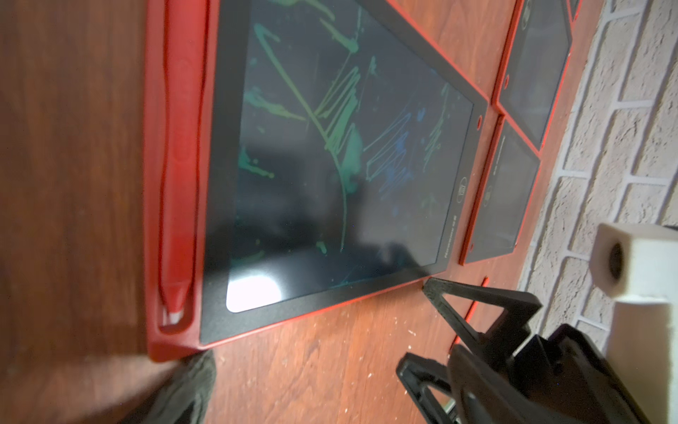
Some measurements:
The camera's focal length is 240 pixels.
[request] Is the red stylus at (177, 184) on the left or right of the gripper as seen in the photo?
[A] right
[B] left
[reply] B
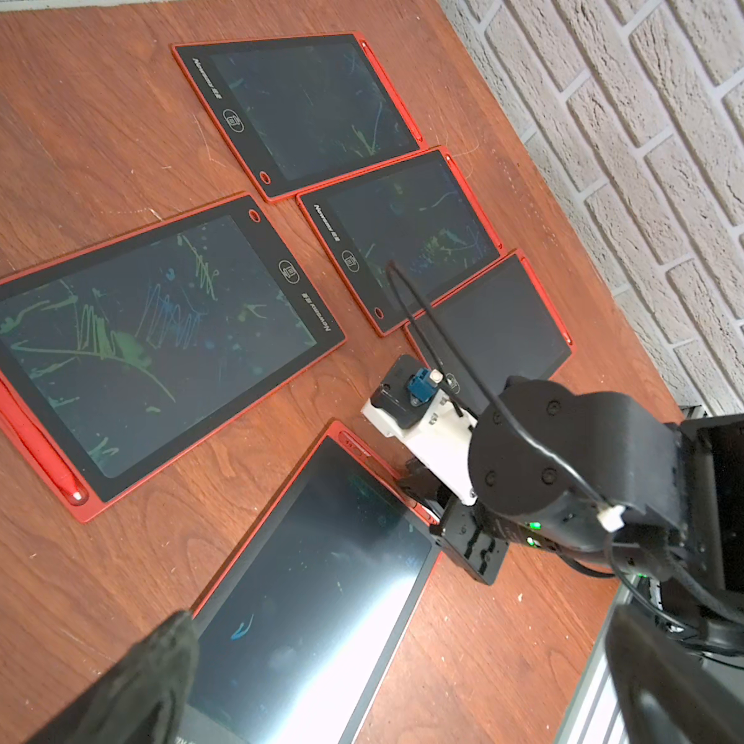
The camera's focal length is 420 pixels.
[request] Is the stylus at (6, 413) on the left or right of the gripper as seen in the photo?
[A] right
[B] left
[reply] B
